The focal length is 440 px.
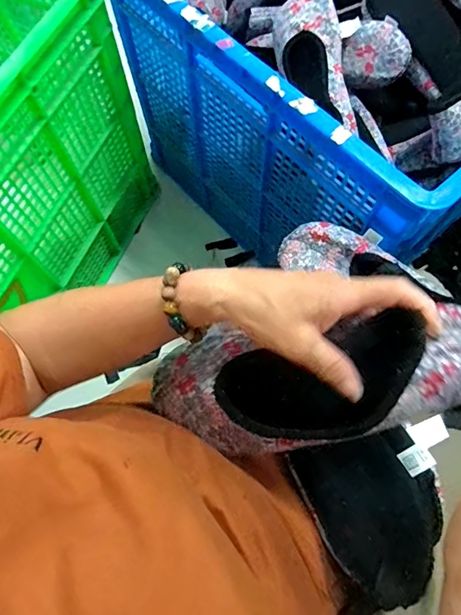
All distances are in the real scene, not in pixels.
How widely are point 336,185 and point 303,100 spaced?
12.8 cm

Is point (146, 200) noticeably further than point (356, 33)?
Yes

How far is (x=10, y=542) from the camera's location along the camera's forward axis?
201 mm

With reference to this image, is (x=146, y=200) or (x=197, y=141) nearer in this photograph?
(x=197, y=141)

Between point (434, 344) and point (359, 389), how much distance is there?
0.056m

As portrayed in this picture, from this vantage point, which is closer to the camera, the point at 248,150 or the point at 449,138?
the point at 449,138

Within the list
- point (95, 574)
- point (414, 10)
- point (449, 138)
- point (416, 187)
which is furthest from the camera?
point (414, 10)

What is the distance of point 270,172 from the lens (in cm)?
68.4

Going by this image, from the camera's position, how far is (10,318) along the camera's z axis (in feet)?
1.157

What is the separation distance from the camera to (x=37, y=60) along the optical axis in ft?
1.788

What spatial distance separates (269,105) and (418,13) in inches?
12.99

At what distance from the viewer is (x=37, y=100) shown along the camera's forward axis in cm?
58.2

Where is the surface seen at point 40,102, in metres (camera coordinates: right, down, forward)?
(-0.259, -0.282, 0.587)

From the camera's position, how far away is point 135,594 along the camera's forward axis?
221 millimetres

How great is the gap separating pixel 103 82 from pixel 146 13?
0.419ft

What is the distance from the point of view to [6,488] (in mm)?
206

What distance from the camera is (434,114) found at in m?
0.541

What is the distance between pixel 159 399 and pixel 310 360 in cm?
14.9

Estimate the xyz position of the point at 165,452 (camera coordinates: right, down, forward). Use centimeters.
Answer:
(-4.4, 9.7, 31.3)

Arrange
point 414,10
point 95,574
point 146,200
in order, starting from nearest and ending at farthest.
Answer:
point 95,574 → point 414,10 → point 146,200

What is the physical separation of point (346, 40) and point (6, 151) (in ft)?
1.623

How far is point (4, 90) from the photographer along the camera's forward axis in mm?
518

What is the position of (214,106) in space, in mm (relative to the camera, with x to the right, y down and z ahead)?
(-26, -326, 684)
